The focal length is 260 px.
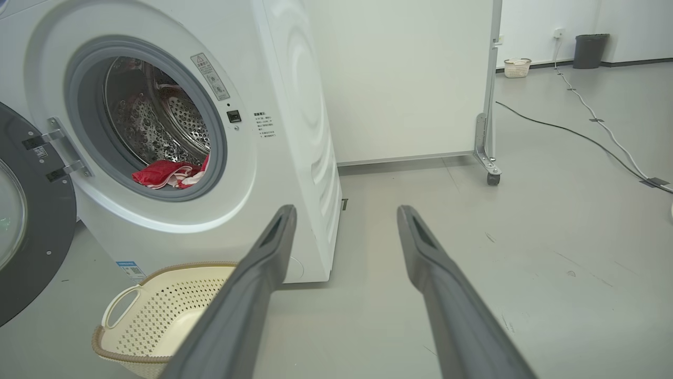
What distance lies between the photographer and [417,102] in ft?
3.236

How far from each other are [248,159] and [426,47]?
0.743m

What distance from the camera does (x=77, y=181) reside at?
0.550 m

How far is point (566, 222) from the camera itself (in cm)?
73.7

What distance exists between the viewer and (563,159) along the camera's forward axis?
3.408 ft

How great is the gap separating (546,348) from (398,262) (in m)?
0.349

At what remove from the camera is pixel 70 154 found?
0.525 meters

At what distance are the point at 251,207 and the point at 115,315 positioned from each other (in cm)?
56.2

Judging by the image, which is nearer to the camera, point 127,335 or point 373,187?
point 127,335

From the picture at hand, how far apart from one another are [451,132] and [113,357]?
1169 mm

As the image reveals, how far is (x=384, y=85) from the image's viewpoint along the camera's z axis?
963mm

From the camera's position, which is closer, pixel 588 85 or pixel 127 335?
pixel 127 335

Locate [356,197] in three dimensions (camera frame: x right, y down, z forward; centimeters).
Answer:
(7.8, 3.5, 103.6)

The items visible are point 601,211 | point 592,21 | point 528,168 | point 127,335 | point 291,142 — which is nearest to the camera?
point 291,142

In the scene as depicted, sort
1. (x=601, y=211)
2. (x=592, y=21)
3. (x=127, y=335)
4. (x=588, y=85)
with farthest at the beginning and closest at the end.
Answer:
(x=592, y=21)
(x=588, y=85)
(x=601, y=211)
(x=127, y=335)

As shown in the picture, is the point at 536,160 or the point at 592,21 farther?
the point at 592,21

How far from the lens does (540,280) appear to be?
59.7cm

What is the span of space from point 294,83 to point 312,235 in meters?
0.321

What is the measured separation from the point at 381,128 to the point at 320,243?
622 mm

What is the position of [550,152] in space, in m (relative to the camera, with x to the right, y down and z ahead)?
(0.931, -0.159, 1.103)

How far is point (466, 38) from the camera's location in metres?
0.849

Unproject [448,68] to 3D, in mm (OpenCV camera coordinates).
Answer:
(394, -428, 907)

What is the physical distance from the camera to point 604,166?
94.5 cm
